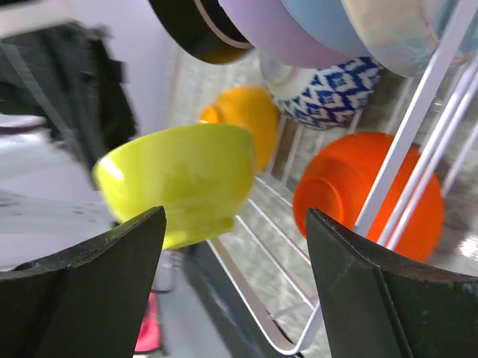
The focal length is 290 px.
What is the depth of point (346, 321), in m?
0.088
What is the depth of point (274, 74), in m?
0.244
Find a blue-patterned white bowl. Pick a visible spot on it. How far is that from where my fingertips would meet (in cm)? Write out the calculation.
Where the fingertips would meet: pixel (234, 214), depth ≈ 14.9 cm
Blue-patterned white bowl: pixel (323, 98), depth ≈ 22.7 cm
Forward = object depth − fingertip depth = 22.7 − 14.9 = 7.8 cm
Right of the fingertips ≈ 6.6 cm
Down from the fingertips ≈ -8.0 cm
Distance = √(forward² + right² + down²) = √(7.8² + 6.6² + (-8.0)²) = 13.0 cm
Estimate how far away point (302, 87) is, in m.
0.230
